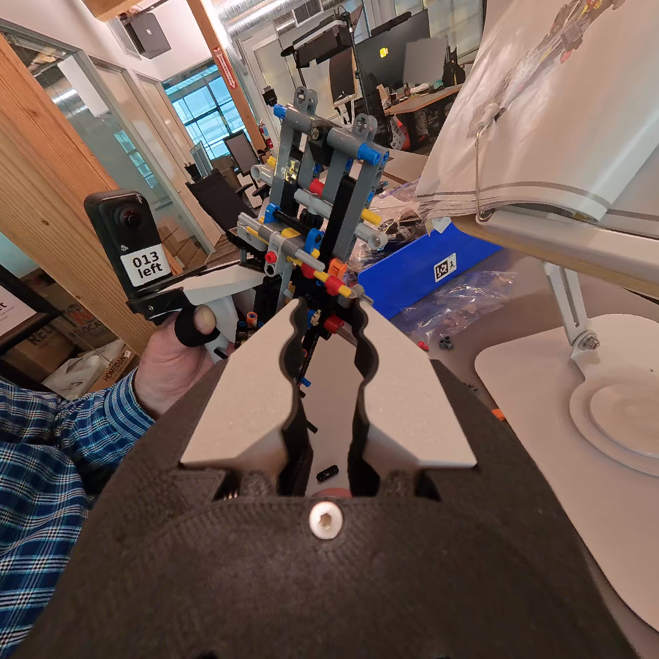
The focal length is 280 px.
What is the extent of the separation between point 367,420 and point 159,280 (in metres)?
0.280

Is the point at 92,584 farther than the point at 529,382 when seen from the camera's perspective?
No

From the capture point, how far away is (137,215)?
242 mm

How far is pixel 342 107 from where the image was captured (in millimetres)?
2132

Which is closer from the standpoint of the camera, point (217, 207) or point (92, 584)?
point (92, 584)

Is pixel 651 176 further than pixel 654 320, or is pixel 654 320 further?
pixel 654 320

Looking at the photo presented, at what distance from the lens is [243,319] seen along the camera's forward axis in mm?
235

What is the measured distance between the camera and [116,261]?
0.799 feet

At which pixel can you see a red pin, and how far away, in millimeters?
(333, 322), 158 millimeters

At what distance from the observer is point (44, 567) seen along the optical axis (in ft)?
0.710

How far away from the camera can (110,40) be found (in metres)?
3.639

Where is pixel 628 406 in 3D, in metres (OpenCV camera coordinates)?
(0.235, 0.061, 0.217)

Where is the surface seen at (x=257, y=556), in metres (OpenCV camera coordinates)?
(-0.012, 0.037, 0.045)

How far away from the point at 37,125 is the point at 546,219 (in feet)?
2.648

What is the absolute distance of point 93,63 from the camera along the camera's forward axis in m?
3.274

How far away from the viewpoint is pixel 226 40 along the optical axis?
4569 mm

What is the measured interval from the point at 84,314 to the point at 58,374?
1.865ft

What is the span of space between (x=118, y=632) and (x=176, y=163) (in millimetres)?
5698
